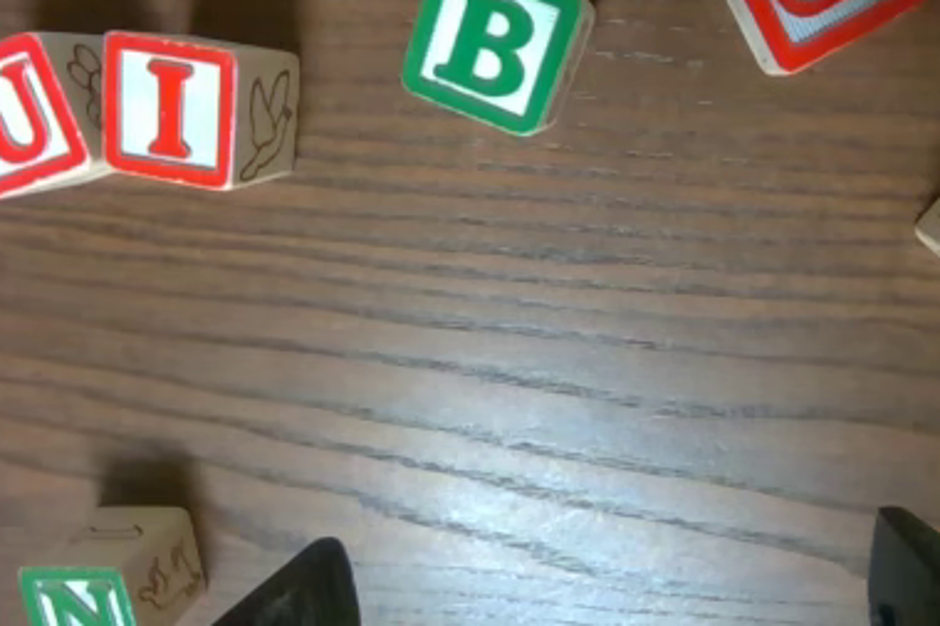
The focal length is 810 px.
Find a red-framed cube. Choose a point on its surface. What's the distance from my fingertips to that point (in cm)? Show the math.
Where the fingertips would meet: at (585, 590), depth ~ 9.5 cm
Red-framed cube: at (204, 92), depth ~ 16.7 cm
Forward = object depth - fingertip depth = 16.7 - 9.5 = 7.2 cm
Right of the fingertips ~ -8.0 cm
Down from the fingertips ~ -7.7 cm
Distance = sqrt(forward**2 + right**2 + down**2) = sqrt(7.2**2 + (-8.0)**2 + (-7.7)**2) = 13.2 cm
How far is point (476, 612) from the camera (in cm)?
23.0
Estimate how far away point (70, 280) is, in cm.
21.5
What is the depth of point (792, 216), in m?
0.191
